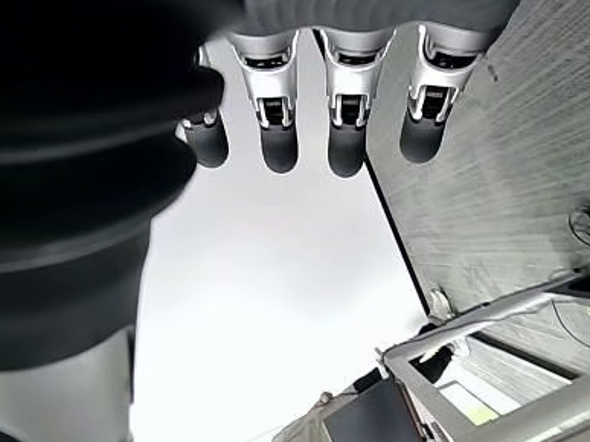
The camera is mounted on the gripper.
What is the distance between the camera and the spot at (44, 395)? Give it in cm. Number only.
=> 8.7
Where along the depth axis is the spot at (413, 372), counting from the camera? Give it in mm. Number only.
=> 1044
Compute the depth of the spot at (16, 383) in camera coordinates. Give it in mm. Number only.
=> 84
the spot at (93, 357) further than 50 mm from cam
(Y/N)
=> Y
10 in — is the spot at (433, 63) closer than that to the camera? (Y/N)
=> Y
